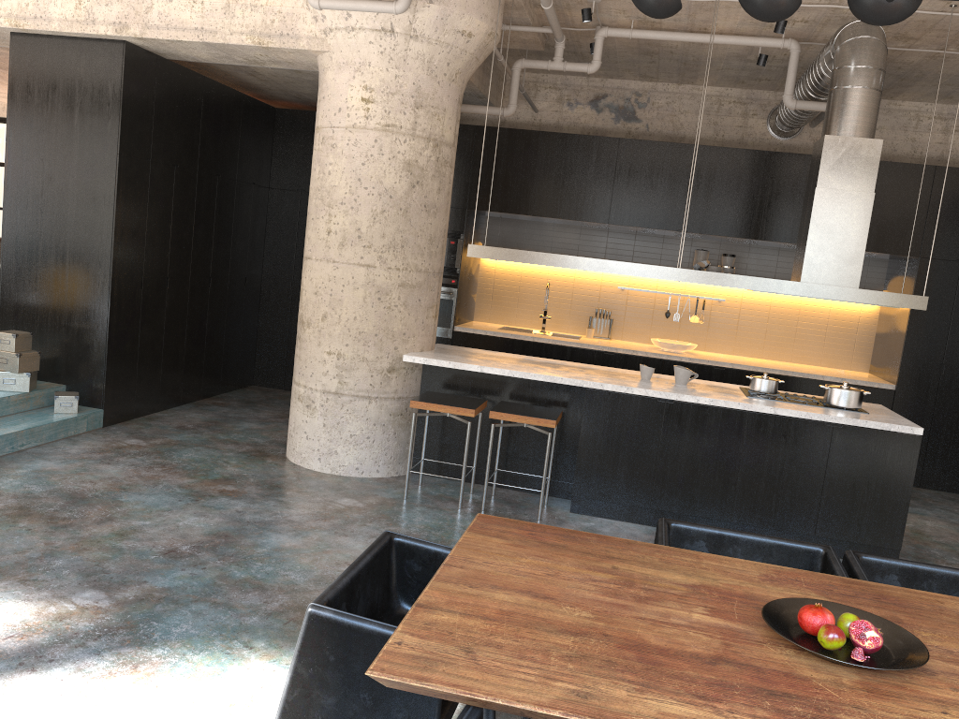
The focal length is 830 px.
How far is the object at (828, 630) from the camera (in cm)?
232.6
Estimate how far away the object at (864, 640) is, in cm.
229.5
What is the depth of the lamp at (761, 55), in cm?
696.3
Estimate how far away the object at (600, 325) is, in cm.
928.9
